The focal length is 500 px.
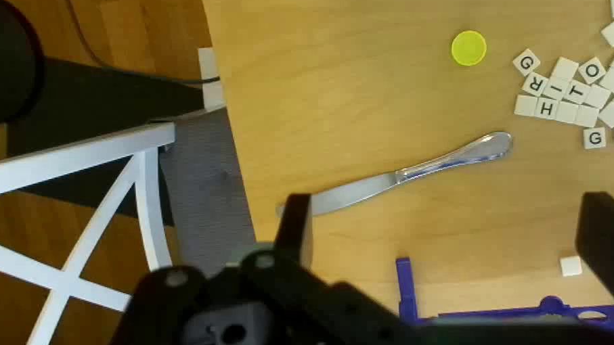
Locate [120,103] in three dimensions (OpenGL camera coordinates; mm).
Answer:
(-529, 201, -1473)

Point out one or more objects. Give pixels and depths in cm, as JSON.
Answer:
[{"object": "grid", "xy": [407, 290], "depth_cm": 50.9}, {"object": "knife", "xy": [405, 174], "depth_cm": 48.9}]

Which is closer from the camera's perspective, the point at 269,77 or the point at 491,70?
the point at 491,70

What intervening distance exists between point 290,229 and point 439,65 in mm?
369

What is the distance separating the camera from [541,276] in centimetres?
49.0

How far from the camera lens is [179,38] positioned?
1437mm

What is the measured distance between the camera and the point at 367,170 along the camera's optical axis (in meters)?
0.501

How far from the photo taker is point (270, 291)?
0.107 metres

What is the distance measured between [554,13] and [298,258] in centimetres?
41.0

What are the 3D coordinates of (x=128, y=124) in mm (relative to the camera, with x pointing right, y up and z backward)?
(-511, 139, -1482)

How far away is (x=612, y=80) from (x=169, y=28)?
1.253 m

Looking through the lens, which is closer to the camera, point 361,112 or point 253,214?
point 361,112

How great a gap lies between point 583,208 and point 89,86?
5.022 ft

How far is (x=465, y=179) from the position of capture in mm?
483

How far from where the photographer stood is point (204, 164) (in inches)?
36.08

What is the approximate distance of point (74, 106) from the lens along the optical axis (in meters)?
1.506

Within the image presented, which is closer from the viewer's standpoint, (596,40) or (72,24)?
(596,40)

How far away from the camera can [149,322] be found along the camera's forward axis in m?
0.099
